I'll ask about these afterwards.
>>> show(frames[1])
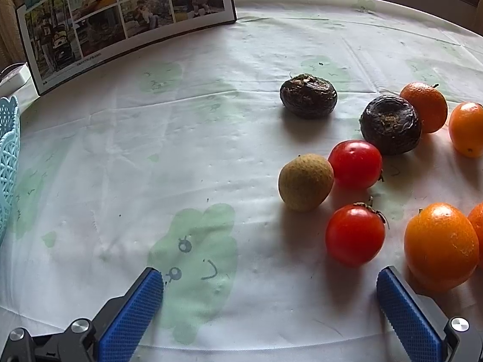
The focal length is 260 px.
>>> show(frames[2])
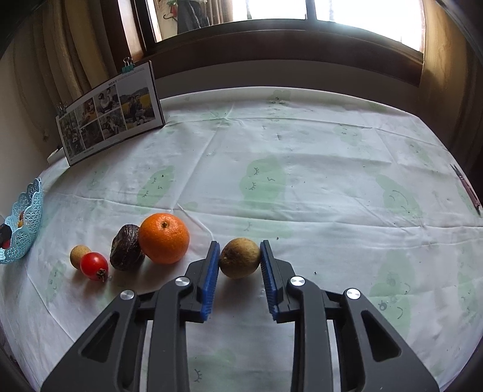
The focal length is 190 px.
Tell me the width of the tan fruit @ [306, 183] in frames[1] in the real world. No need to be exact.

27 millimeters

